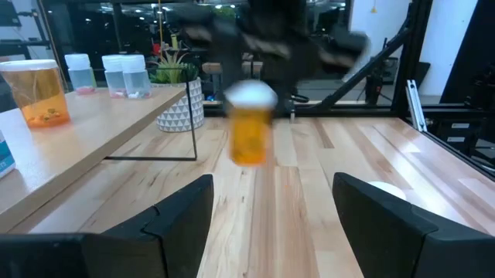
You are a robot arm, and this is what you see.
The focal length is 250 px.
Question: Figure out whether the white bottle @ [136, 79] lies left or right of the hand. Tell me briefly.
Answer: Left, no doubt.

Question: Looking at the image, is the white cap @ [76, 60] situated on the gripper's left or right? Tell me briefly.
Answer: I'd say left.

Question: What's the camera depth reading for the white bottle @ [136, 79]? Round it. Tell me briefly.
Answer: I'd say 14 inches.

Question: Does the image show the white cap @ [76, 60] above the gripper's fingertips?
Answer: Yes.

